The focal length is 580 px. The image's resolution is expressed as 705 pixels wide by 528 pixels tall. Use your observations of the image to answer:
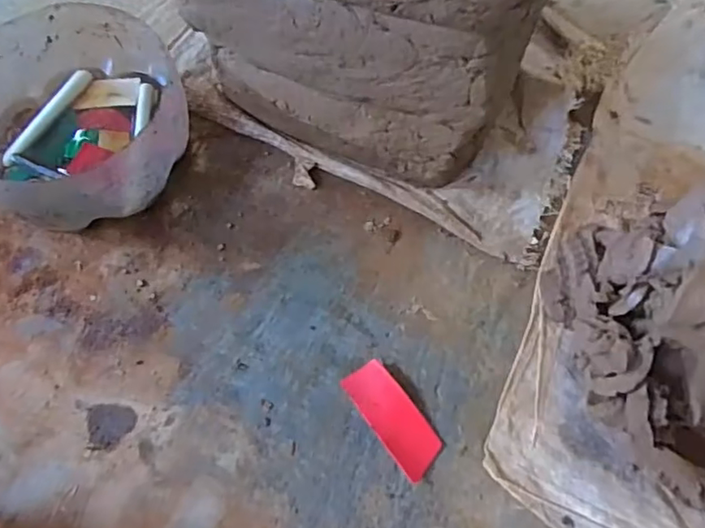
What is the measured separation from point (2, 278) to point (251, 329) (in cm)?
27.9

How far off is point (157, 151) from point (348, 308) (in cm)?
25.0

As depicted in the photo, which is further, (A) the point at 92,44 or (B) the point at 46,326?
(A) the point at 92,44

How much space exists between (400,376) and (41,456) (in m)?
0.346

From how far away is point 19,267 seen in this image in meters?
0.593

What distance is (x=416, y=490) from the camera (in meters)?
0.535

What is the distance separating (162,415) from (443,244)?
337 mm

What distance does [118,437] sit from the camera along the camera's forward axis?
529mm

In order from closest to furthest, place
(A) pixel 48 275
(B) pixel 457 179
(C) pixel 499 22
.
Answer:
(C) pixel 499 22 → (A) pixel 48 275 → (B) pixel 457 179

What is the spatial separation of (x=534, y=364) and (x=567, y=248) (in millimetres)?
134

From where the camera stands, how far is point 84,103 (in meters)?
0.655

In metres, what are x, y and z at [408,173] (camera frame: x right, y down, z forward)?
(0.060, -0.101, 0.647)

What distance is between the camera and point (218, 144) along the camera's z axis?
669 millimetres

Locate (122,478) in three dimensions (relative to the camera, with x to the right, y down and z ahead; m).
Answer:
(-0.211, 0.195, 0.516)

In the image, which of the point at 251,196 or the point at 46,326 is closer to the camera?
the point at 46,326

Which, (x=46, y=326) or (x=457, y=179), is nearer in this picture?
(x=46, y=326)

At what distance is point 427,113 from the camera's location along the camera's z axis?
523 millimetres

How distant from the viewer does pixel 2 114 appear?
24.15 inches

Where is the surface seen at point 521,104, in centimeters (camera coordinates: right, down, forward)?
(19.9, -19.2, 70.8)

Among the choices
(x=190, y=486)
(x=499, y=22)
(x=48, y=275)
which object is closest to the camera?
(x=499, y=22)

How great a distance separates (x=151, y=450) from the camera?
529 millimetres

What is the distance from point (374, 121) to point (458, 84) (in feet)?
0.323

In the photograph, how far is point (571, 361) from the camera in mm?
591
